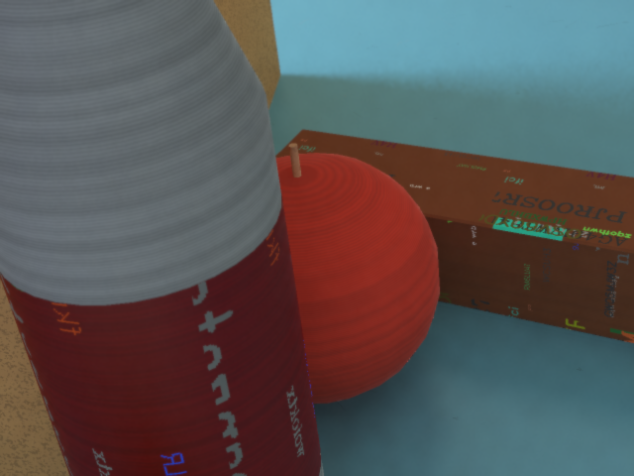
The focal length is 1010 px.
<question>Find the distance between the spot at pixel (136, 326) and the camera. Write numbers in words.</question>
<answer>nineteen centimetres</answer>
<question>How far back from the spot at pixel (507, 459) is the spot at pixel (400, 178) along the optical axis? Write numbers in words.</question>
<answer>seven centimetres</answer>
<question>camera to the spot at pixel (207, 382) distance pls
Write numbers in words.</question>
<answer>twenty centimetres</answer>
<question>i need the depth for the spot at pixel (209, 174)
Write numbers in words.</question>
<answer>eighteen centimetres</answer>
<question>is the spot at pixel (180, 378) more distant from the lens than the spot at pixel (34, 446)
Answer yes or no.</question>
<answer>no</answer>
